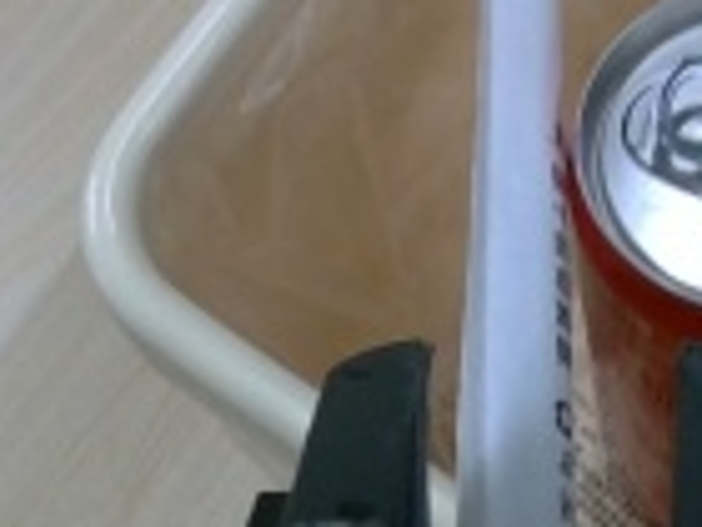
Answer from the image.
range to the cream bin @ <162, 273>:
16.3 cm
viewer distance to the wrapped straw @ <513, 288>:
11.1 cm
measured depth of the point at <137, 148>:
16.8 cm
measured depth of the point at <634, 173>:
14.8 cm
the point at <122, 479>/the point at <162, 153> farther from lens:
the point at <122, 479>
the point at <298, 158> depth estimate:
20.4 cm
